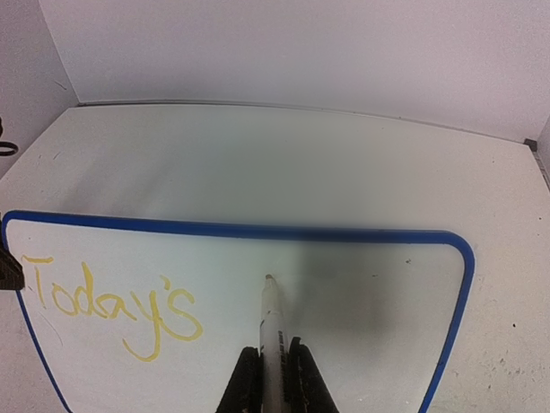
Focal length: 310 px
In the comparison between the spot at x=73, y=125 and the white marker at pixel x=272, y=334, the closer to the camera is the white marker at pixel x=272, y=334.
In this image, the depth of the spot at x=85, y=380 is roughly 7 inches.
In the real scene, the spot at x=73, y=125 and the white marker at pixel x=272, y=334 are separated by 30 inches, point to point.
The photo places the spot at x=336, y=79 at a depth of 21 inches.
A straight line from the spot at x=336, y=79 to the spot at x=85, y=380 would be 23 inches long.
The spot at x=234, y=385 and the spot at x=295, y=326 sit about 3 inches from each other.
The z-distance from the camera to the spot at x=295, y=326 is 6 inches.
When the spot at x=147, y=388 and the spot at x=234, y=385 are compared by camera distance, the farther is the spot at x=147, y=388.
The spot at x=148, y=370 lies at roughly 7 inches from the camera.
